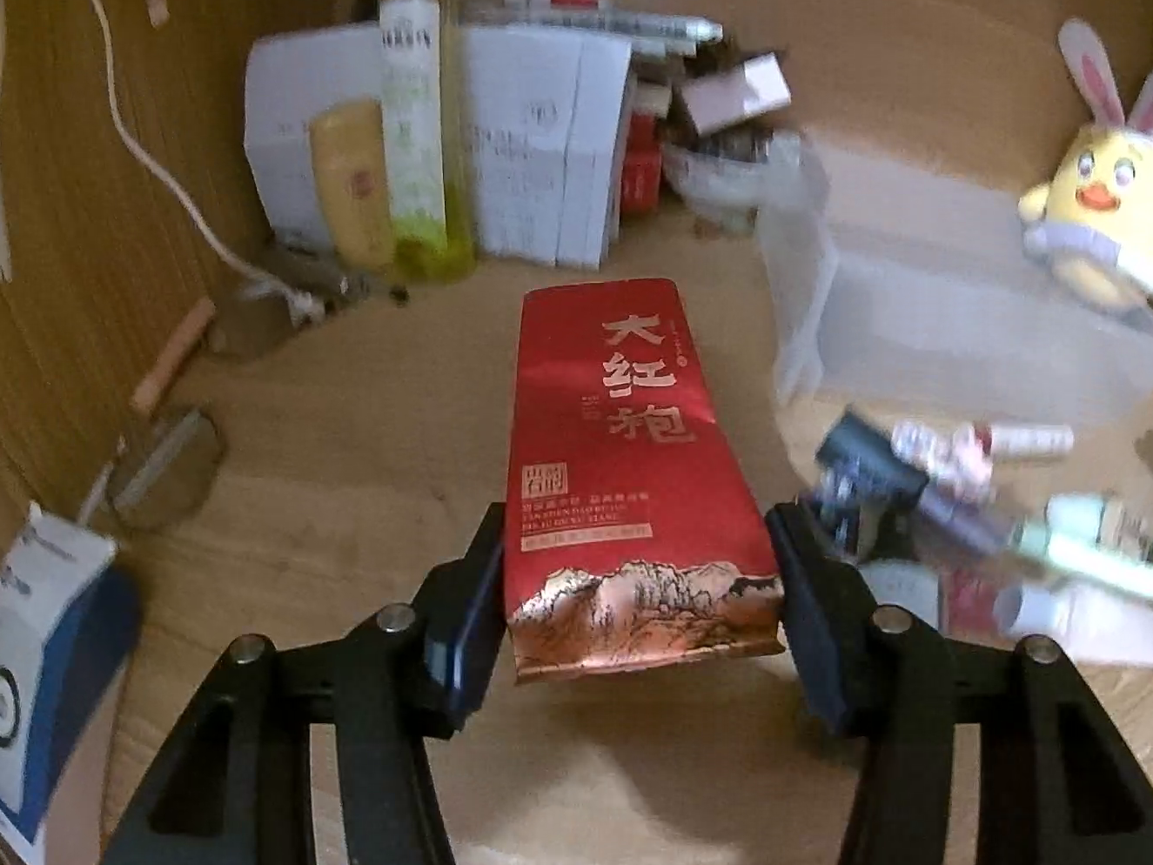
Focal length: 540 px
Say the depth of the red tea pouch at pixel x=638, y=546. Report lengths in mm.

97 mm

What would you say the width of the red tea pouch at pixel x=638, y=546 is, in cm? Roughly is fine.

5 cm

